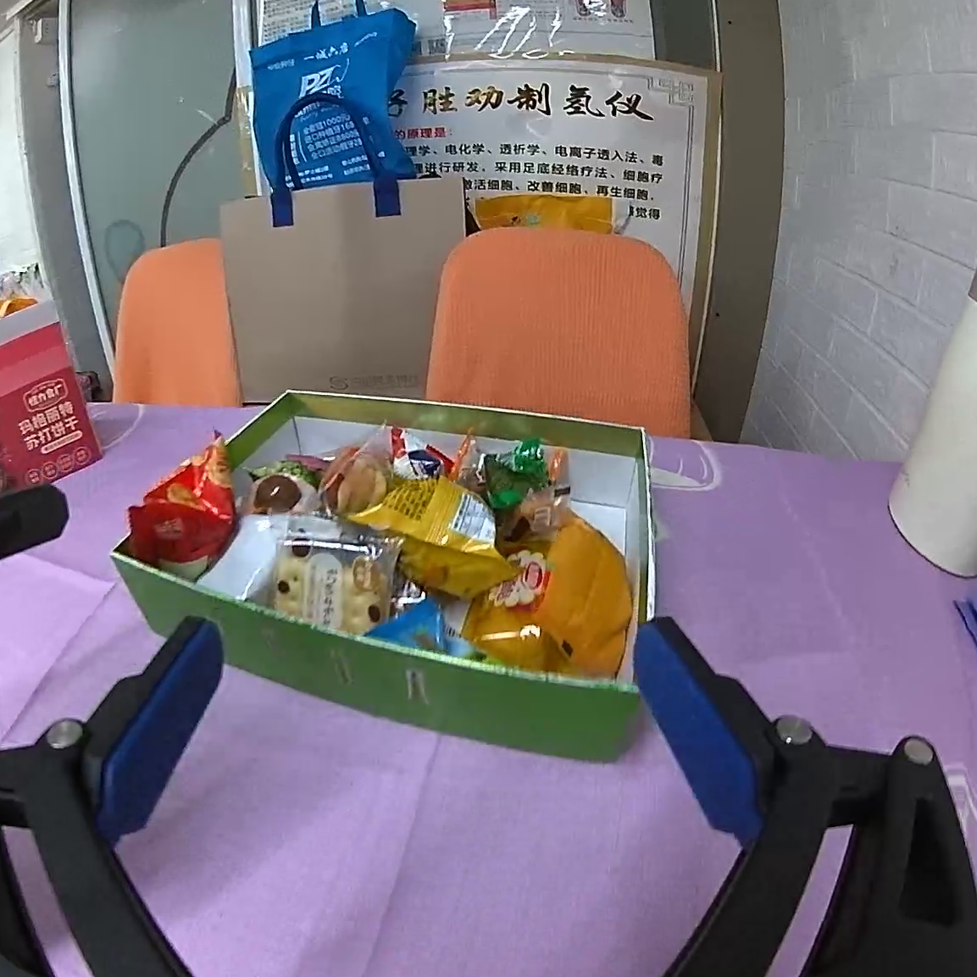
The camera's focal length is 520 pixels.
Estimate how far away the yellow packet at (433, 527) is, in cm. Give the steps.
Real size ~ 7.2 cm
Edges: (393, 488), (493, 585)
Size in the image = sqrt((493 - 393)**2 + (585 - 488)**2) = 139 px
Depth = focal length * real size / size in the image = 520 * 7.2 / 139 = 26.9 cm
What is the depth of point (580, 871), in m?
0.167
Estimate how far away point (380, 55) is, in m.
0.669
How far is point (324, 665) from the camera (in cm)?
22.6
